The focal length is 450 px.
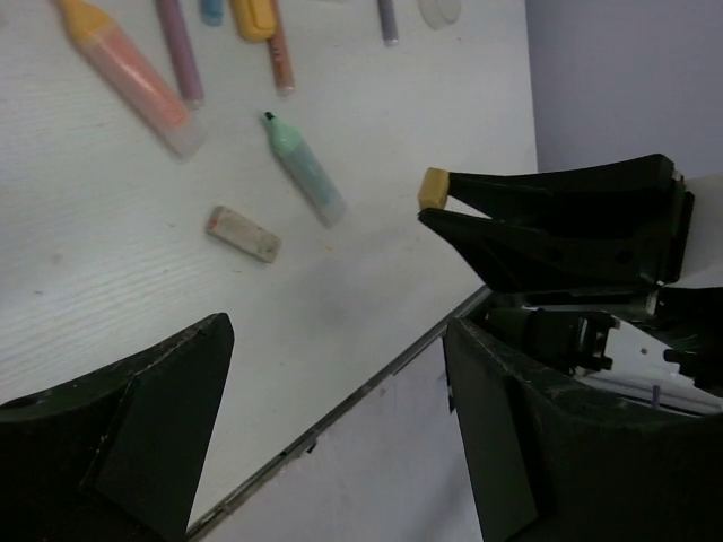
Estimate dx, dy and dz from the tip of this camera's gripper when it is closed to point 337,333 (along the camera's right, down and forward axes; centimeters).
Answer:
(-0.9, 3.5, 24.8)

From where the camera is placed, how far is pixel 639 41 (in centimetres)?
59.0

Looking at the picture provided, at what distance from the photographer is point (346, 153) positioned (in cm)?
38.4

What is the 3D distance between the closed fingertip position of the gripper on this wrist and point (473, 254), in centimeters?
15.8

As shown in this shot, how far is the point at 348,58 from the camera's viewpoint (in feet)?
1.234

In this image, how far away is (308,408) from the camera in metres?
0.380

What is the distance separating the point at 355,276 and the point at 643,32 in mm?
534

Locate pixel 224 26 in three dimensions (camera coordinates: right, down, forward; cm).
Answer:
(-8.6, -16.5, 29.2)

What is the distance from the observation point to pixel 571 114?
2.226 feet

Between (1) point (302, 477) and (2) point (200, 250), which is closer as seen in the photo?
(2) point (200, 250)

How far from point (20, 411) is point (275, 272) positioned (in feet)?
0.894

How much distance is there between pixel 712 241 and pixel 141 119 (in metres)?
0.309

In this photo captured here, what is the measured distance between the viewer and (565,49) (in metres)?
0.648

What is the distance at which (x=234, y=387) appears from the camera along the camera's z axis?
0.324 m

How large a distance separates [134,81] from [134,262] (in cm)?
10.3

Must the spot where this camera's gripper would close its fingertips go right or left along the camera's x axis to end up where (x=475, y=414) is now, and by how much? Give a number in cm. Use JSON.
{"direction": "right", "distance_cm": 3.6}

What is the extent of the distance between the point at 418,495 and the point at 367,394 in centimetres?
18.0

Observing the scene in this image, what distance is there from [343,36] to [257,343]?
0.863ft

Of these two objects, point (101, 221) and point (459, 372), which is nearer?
point (459, 372)

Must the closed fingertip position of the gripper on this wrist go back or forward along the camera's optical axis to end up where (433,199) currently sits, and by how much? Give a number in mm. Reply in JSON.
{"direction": "forward", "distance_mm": 116}

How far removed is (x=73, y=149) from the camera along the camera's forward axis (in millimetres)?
236

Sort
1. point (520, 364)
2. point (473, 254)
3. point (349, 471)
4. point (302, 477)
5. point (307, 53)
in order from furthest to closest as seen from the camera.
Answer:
point (349, 471), point (302, 477), point (307, 53), point (473, 254), point (520, 364)

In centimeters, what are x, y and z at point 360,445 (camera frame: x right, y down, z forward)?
(0.8, 16.6, 43.2)

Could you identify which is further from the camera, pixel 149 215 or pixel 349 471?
pixel 349 471

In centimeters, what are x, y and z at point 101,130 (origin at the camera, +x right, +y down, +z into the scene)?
(-14.0, -8.1, 24.5)

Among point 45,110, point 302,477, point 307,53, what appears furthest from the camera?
point 302,477

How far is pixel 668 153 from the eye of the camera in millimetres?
621
